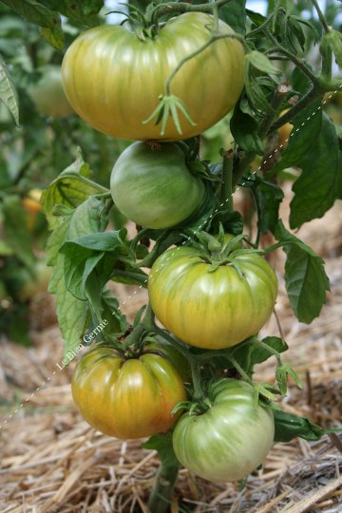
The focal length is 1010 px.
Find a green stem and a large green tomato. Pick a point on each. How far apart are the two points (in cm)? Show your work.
Green stem: at (198, 52), depth ≈ 57.9 cm
Large green tomato: at (143, 73), depth ≈ 59.6 cm
Gap in the image plane ≈ 3.3 cm
Depth gap = 59.6 − 57.9 = 1.7 cm
Straight-line distance = √(gap in the image plane² + depth gap²) = √(3.3² + 1.7²) = 3.7 cm
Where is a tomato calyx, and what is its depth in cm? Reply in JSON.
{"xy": [221, 250], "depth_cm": 64.7}
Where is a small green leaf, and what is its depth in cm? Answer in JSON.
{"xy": [303, 276], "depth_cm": 75.4}
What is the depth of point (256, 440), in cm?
64.0
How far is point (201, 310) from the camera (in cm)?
61.5
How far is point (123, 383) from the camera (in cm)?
66.6
